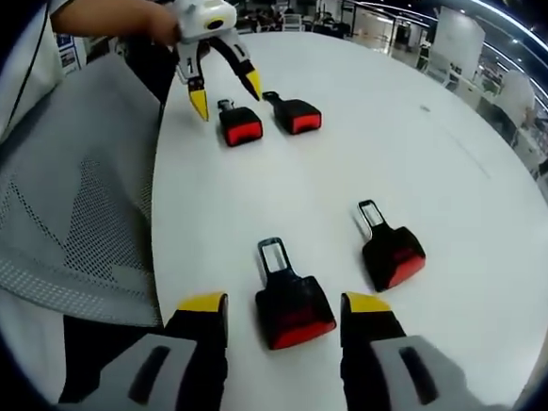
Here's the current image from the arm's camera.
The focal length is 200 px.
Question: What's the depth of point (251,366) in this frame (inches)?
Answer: Roughly 4.5 in from the viewpoint.

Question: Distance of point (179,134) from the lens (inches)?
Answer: Roughly 11.4 in.

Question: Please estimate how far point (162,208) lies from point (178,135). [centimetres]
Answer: Best guess: 15.1 cm.

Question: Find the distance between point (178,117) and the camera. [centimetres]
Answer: Depth: 32.8 cm.

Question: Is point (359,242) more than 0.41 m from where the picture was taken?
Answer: no

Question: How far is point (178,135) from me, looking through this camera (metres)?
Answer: Its depth is about 0.289 m.

